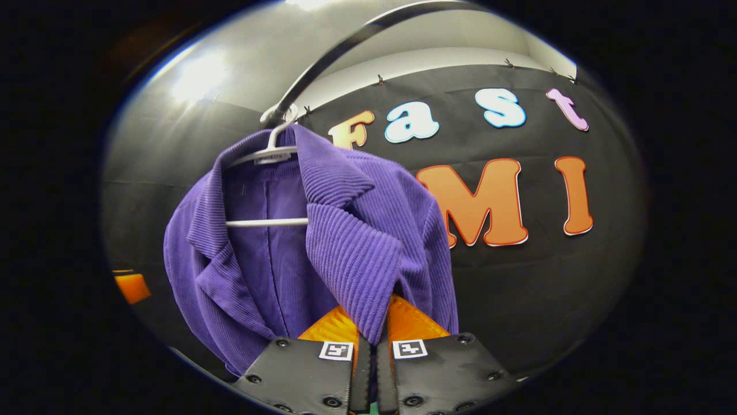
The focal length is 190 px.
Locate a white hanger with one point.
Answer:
(268, 155)

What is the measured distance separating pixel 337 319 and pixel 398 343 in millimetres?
41

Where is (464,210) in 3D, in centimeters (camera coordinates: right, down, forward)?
(31.8, -0.5, 56.4)

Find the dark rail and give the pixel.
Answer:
(322,63)

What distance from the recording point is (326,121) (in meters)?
1.015

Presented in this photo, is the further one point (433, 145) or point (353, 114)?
point (353, 114)

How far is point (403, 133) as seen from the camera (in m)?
0.725

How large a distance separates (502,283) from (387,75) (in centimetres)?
137.3

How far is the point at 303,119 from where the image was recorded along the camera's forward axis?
1170 mm

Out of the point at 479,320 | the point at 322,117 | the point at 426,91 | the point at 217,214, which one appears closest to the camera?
the point at 217,214

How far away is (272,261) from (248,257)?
40 millimetres

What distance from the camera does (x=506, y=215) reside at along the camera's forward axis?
19.04 inches

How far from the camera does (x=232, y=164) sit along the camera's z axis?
19.2 cm

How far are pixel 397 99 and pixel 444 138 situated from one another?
0.382 meters

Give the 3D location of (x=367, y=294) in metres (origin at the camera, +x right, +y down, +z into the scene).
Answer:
(-0.002, 0.054, 0.096)

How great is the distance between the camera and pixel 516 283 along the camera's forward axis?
43.4cm

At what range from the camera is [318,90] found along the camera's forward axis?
1379 millimetres

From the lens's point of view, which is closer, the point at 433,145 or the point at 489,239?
the point at 489,239

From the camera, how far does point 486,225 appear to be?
0.521 m
